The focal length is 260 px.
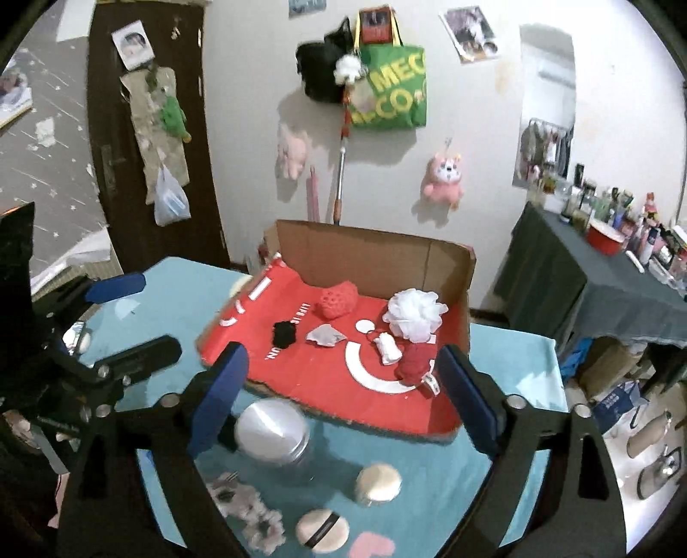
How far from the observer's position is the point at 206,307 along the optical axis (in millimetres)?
477

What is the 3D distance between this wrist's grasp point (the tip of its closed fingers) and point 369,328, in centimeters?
30.6

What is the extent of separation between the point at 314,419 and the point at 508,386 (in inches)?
11.21

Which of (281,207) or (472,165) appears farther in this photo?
(281,207)

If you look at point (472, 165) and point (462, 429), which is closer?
point (462, 429)

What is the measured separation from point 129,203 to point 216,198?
70.0 centimetres

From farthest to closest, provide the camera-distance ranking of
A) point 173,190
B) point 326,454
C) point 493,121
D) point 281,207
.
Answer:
point 281,207 > point 173,190 > point 493,121 > point 326,454

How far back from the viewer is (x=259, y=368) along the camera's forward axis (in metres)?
0.360

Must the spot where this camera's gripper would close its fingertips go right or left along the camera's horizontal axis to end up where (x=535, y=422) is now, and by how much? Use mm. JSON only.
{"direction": "right", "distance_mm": 57}

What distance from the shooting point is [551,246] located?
0.708 meters

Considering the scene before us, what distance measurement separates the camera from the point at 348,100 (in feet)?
2.923

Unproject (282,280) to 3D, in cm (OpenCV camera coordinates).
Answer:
(-11.1, 1.2, 49.4)

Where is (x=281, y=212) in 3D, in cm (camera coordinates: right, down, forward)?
(-35.5, -36.1, 151.2)

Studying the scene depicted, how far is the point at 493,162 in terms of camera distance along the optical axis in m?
0.967

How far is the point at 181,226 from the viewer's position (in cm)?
136.7

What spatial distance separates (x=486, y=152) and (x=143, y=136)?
1.630 metres

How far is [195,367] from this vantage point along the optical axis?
355mm

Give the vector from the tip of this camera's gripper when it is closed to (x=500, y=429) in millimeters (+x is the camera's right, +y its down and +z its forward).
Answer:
(47, 10, -71)

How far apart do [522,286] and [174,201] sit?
168.6cm

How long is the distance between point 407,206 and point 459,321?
959 millimetres

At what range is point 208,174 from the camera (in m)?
1.484

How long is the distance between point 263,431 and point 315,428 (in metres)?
0.138

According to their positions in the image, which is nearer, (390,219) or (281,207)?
(390,219)

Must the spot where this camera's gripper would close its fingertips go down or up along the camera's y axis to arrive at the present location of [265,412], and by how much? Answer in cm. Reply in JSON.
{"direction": "down", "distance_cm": 7.5}

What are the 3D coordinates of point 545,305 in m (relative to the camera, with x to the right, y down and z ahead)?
(0.685, 0.106, 0.693)

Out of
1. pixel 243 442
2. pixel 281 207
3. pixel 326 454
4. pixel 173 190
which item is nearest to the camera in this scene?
pixel 243 442

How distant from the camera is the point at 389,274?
454 millimetres
